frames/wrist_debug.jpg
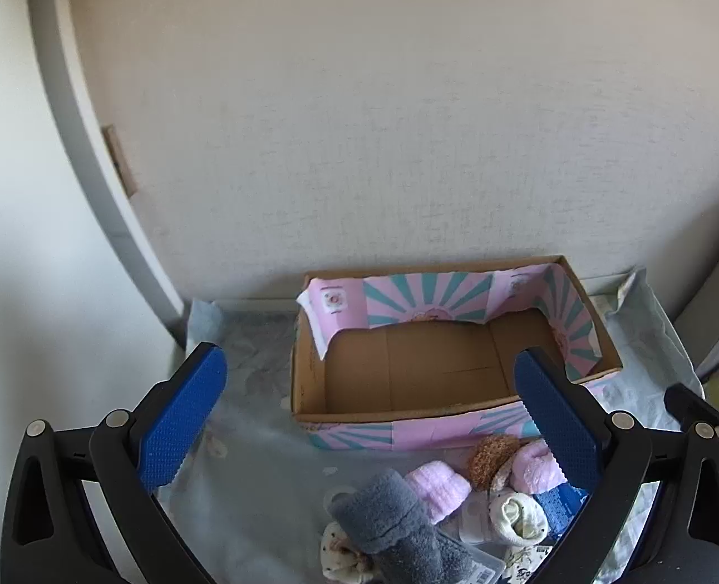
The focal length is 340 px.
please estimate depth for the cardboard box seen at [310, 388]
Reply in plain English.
The photo places the cardboard box seen at [310, 388] at a depth of 33.9 cm.
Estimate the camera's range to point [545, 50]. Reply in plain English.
In this image, the depth of point [545, 50] is roughly 21.6 cm.
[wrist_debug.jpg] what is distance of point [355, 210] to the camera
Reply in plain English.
Point [355, 210] is at a depth of 34.9 cm.
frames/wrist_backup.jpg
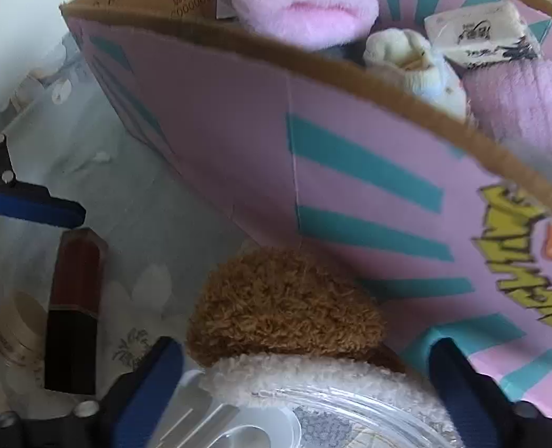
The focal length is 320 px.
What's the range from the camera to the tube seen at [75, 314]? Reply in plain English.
From the lens, the tube seen at [75, 314] is about 12.8 cm away.
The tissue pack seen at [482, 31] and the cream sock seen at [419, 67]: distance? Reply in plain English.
Straight-line distance, the tissue pack seen at [482, 31] to the cream sock seen at [419, 67]: 3.6 cm.
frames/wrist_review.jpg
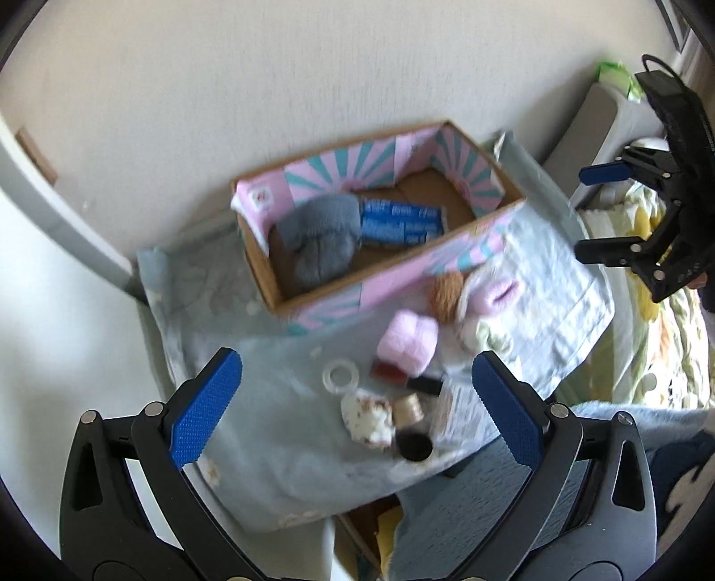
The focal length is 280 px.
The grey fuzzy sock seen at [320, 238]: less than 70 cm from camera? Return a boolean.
true
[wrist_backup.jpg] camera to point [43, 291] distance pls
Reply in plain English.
Seen from the camera, point [43, 291] lies at a depth of 15.1 cm.
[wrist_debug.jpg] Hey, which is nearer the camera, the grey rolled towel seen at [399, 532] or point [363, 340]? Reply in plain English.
Out of the grey rolled towel seen at [399, 532] and point [363, 340], closest to the camera is the grey rolled towel seen at [399, 532].
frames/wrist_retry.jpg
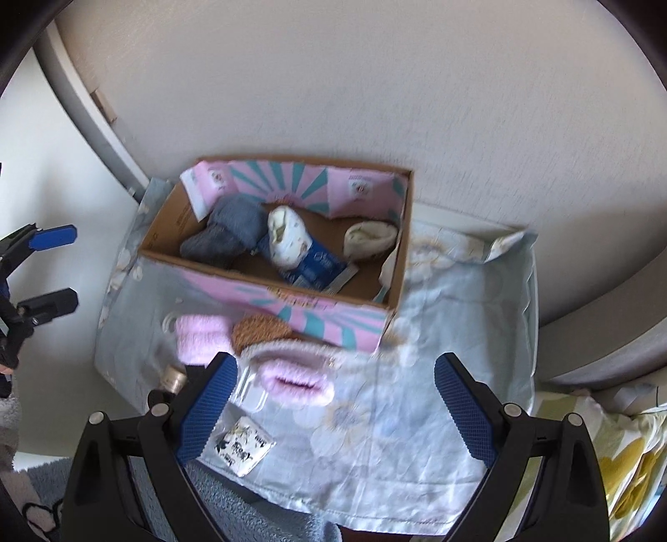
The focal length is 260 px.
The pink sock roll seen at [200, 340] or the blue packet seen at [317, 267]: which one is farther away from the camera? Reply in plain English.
Looking at the pink sock roll seen at [200, 340] and the blue packet seen at [317, 267], the one further back is the blue packet.
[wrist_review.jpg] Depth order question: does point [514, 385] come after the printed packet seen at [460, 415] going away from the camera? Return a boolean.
false
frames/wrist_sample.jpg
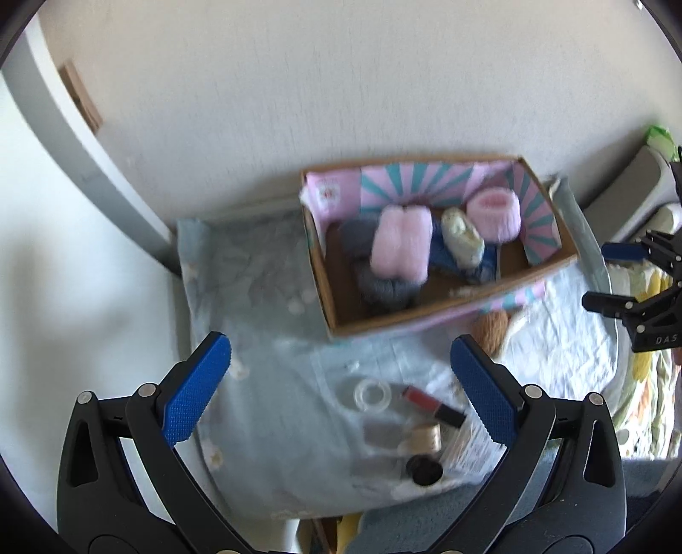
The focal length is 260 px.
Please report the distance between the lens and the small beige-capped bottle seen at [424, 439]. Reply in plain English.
From the viewpoint of this photo, the small beige-capped bottle seen at [424, 439] is 23.9 cm away.
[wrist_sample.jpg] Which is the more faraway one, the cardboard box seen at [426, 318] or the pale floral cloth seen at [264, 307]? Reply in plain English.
Looking at the cardboard box seen at [426, 318] and the pale floral cloth seen at [264, 307], the one further back is the pale floral cloth.
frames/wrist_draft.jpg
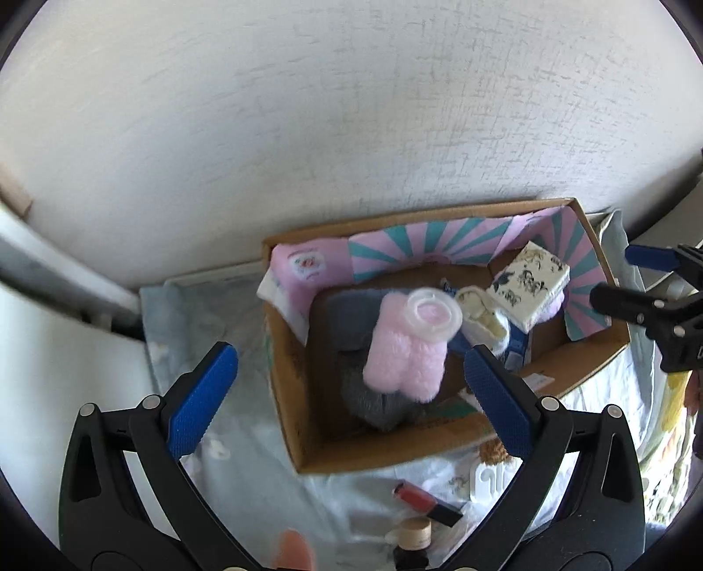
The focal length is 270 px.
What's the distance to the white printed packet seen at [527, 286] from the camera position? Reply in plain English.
From the lens, the white printed packet seen at [527, 286] is about 19.1 cm away.
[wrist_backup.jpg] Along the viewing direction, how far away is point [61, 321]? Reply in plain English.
Along the camera's viewing axis, point [61, 321] is 12.5 cm out.
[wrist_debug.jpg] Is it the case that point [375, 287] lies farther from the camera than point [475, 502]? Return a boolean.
true
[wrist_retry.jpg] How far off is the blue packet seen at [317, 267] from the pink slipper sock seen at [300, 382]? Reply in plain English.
The estimated distance from the blue packet seen at [317, 267] to the pink slipper sock seen at [300, 382] is 13.5 cm.
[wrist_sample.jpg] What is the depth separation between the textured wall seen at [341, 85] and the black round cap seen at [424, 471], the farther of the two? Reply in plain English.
The additional distance from the camera to the black round cap seen at [424, 471], beyond the textured wall seen at [341, 85], is 3.0 cm.
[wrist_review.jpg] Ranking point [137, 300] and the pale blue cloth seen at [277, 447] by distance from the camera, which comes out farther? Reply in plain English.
Of point [137, 300] and the pale blue cloth seen at [277, 447], the more remote from the camera is point [137, 300].
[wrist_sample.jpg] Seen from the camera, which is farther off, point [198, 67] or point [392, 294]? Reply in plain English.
Seen from the camera, of point [198, 67] and point [392, 294] the further one is point [392, 294].
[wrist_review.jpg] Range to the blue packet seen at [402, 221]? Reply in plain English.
Measured from the camera, the blue packet seen at [402, 221] is 35.4 cm away.
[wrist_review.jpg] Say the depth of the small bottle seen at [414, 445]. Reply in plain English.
Seen from the camera, the small bottle seen at [414, 445] lies at a depth of 26.8 cm.
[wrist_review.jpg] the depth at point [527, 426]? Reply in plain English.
The camera is separated from point [527, 426] by 6.5 cm.
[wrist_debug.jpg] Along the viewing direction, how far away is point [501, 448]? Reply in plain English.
The range from the camera to point [501, 448] is 30.1 cm.
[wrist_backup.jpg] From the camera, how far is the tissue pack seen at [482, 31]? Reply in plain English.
Relative to the camera, the tissue pack seen at [482, 31] sits at a depth of 9.9 cm.
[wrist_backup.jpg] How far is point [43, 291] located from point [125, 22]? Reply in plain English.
The segment joining point [43, 291] and point [125, 22] has a length of 15.1 cm.
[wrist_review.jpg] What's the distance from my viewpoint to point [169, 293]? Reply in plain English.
The depth at point [169, 293] is 32.3 cm.
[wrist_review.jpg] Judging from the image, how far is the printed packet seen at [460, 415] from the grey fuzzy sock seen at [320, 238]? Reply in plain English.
Measured in 3D, the distance from the printed packet seen at [460, 415] to the grey fuzzy sock seen at [320, 238] is 26.1 cm.
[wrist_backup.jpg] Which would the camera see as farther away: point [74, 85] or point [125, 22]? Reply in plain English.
Comparing point [74, 85] with point [125, 22], the object at greater depth is point [74, 85].
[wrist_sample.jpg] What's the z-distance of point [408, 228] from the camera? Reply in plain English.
The camera sees point [408, 228] at a depth of 24.1 cm.
